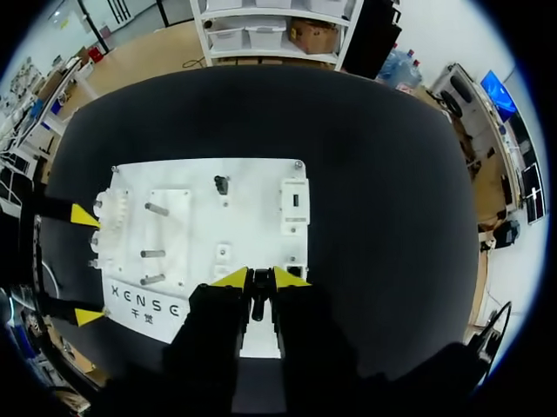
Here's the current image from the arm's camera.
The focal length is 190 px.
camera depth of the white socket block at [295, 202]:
18.5 cm.
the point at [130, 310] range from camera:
16.8 cm.
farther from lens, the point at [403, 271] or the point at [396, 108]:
The point at [396, 108].
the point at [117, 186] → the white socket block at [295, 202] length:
25.8 cm.
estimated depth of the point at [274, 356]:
16.3 cm.
